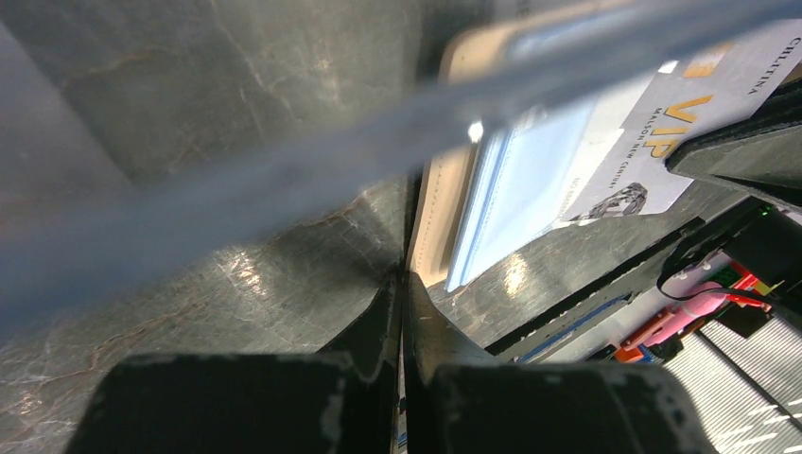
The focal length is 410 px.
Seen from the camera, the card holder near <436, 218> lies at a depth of 12.3cm.
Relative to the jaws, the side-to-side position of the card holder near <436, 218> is 1.1cm right.
